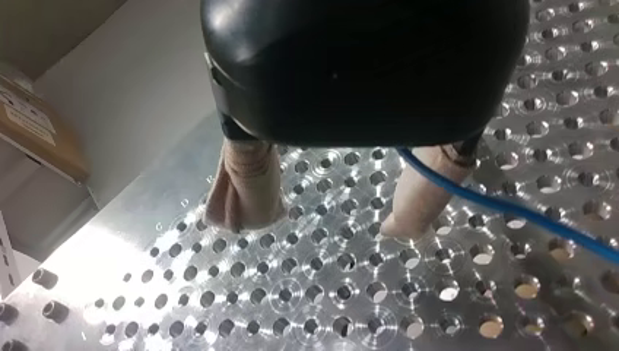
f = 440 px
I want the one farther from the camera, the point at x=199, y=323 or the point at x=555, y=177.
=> The point at x=199, y=323 is the more distant one.
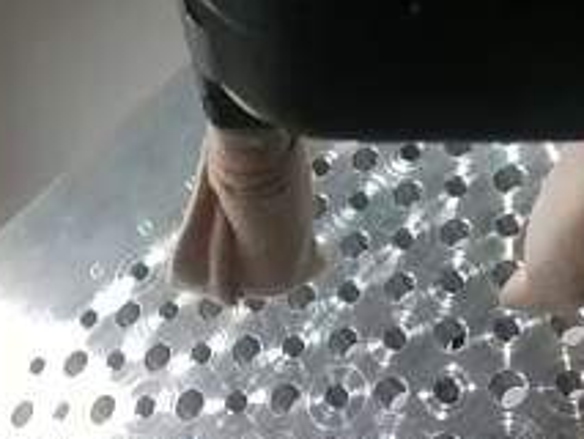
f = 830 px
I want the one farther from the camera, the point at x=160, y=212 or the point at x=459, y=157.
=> The point at x=160, y=212 is the more distant one.
